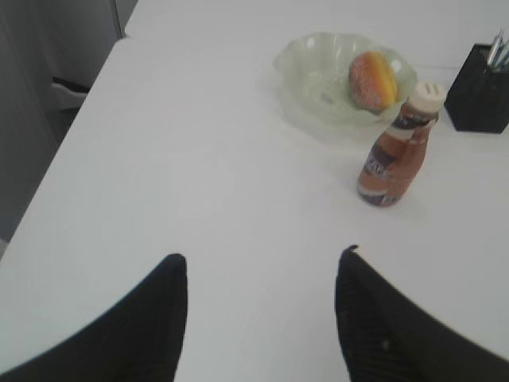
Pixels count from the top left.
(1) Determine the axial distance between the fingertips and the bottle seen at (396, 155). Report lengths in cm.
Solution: Around 31.0 cm
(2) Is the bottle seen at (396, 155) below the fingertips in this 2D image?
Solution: No
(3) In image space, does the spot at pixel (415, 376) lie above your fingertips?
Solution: No
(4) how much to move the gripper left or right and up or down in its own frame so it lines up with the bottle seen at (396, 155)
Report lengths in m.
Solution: Right 0.150 m; down 0.058 m
